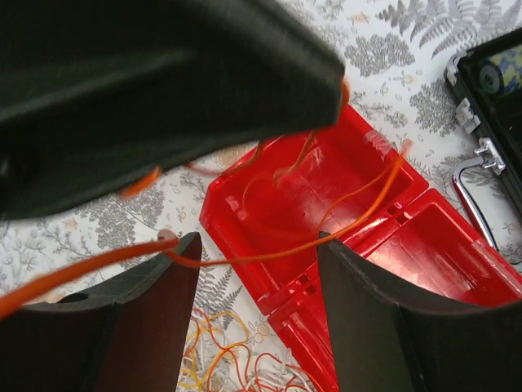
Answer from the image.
Can you tell me which way the gripper should slide sideways to avoid the red tray near x=348, y=154?
Left
Should the robot shift its gripper right or left to make more space between the gripper and the floral cloth near x=395, y=44?
Left
Vertically in the frame, which direction is the red tray near x=348, y=154 from the floral cloth near x=395, y=44: down or up?
Down
